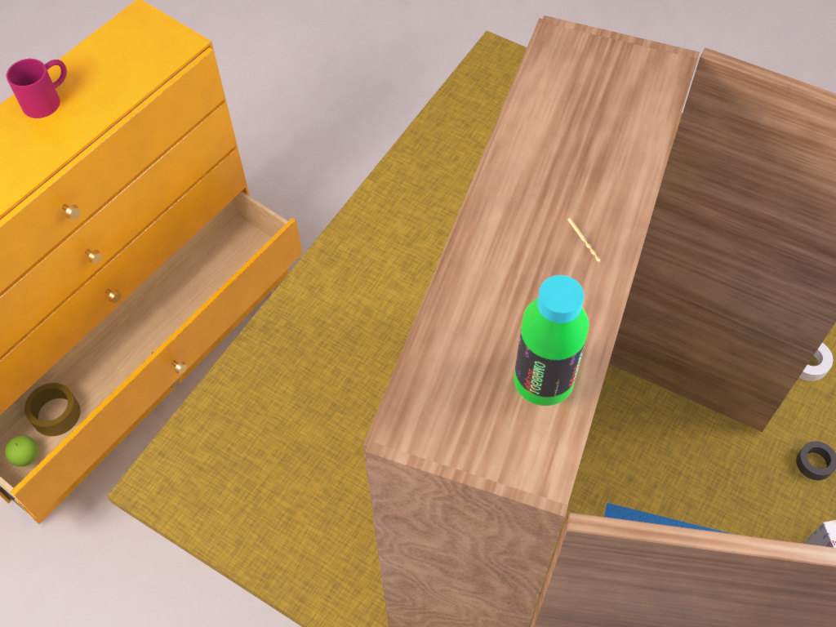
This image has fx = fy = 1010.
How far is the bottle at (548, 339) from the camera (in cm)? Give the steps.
Actual span ≈ 4.5 cm
Edges: (520, 332), (583, 348)
Span in pixels = √((583 - 520)² + (348 - 332)²) = 65 px
Distance from the camera = focal length × actual span / span in pixels = 1010 × 4.5 / 65 = 69.9 cm
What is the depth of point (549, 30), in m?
0.980
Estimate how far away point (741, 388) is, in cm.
136.0
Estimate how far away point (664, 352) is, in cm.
138.5
